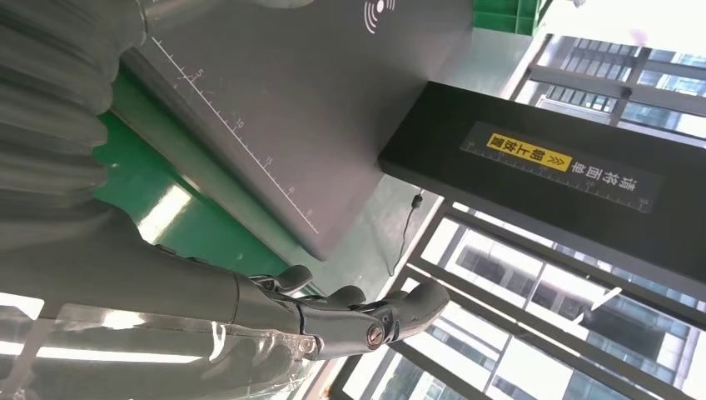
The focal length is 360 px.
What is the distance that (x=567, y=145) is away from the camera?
0.329m

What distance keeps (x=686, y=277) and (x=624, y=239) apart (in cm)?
4.5

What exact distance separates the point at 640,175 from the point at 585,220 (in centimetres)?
5.9

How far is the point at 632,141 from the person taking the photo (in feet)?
1.029

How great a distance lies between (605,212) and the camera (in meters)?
0.296

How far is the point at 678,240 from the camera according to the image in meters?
0.273

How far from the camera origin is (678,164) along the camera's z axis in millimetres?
293

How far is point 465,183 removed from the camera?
1.130ft

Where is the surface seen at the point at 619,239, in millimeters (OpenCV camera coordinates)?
(217, 28, 287)

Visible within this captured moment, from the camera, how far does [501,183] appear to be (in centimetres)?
33.4

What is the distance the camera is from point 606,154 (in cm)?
31.5

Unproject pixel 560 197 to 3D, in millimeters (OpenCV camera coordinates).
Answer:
(184, -7, 314)

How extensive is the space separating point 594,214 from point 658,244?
0.047m

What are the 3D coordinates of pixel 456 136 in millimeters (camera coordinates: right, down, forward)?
(108, -71, 368)

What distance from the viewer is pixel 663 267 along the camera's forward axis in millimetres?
274
